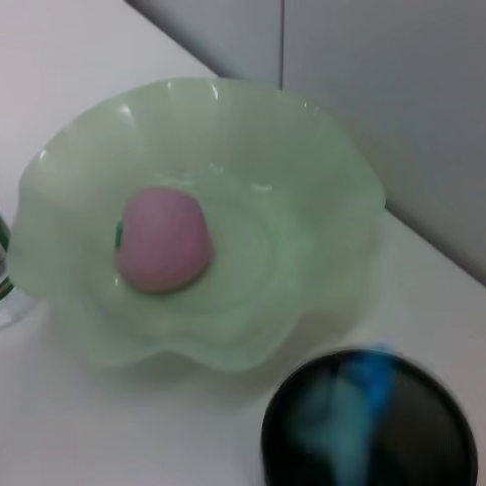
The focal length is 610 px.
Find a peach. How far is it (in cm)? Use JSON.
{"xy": [162, 240], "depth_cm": 35.7}
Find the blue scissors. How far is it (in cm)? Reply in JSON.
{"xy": [365, 391], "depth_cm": 26.5}
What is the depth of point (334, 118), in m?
0.43
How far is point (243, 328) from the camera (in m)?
0.37
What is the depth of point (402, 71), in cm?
35.5
